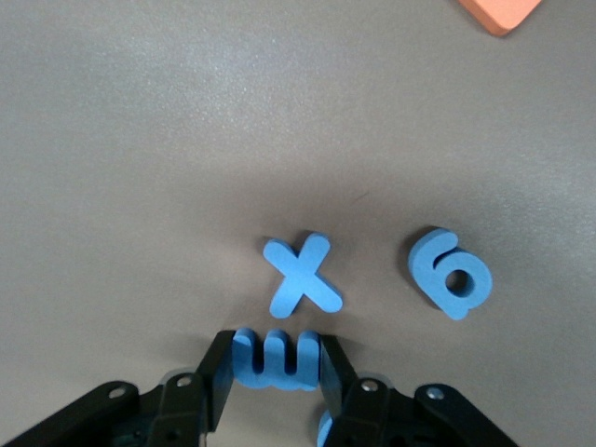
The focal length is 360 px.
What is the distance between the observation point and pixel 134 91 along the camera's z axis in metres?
0.139

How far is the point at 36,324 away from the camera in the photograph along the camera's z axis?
6.33 inches

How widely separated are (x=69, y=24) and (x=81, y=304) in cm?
11.3

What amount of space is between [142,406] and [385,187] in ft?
0.366

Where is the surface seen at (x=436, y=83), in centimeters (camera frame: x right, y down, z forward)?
(4.9, -5.3, 13.1)

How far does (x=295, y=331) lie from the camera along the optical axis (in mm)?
154

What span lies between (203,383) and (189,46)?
12.0 centimetres

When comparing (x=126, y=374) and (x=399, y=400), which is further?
(x=126, y=374)

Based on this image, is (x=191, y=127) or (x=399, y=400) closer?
(x=399, y=400)

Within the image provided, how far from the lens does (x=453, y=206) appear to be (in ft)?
0.457

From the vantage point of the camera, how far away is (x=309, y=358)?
14.5 cm

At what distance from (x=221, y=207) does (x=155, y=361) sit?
7.7cm

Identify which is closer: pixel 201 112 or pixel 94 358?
pixel 201 112

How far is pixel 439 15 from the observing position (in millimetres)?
127

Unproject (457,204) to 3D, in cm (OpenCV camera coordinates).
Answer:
(6.1, -0.9, 13.9)

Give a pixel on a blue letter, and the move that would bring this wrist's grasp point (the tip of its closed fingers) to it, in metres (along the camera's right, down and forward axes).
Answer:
(276, 366), offset (0.000, -0.006, -0.019)

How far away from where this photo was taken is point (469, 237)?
5.56 inches

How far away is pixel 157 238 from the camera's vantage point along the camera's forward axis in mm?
149
